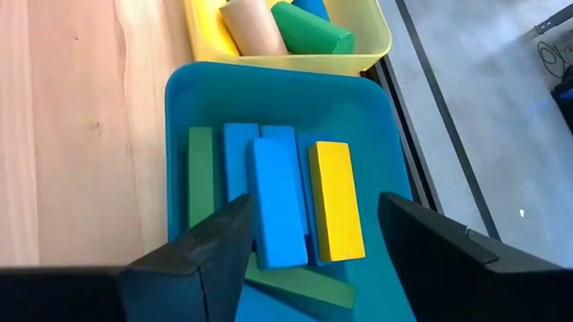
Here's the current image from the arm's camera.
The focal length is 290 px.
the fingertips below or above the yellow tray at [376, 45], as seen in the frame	below
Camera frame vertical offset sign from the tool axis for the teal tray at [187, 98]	up
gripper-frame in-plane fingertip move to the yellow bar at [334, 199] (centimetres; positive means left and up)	(-2.0, -3.1)
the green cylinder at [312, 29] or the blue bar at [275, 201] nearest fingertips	blue bar
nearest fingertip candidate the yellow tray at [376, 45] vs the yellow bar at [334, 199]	yellow bar
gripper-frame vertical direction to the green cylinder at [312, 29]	up
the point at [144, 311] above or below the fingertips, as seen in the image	below
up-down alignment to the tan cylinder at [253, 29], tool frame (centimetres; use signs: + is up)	6.8
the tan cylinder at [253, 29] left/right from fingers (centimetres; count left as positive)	3.0
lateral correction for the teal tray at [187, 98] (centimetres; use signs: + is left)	6.1
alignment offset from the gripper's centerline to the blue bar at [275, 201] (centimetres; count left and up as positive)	(1.7, -2.8)
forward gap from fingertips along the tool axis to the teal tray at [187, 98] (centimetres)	5.5
